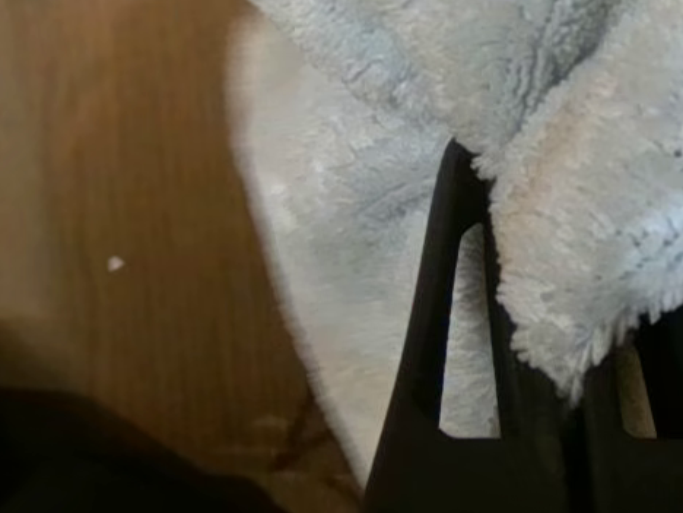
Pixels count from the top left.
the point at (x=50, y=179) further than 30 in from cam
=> nope
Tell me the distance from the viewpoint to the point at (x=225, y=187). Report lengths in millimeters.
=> around 499 mm
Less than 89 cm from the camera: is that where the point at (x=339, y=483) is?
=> yep
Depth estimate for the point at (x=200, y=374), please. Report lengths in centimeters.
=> around 55.6 cm
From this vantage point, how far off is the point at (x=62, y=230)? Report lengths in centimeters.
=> around 52.4 cm
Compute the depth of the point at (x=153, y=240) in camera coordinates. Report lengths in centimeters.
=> around 51.9 cm
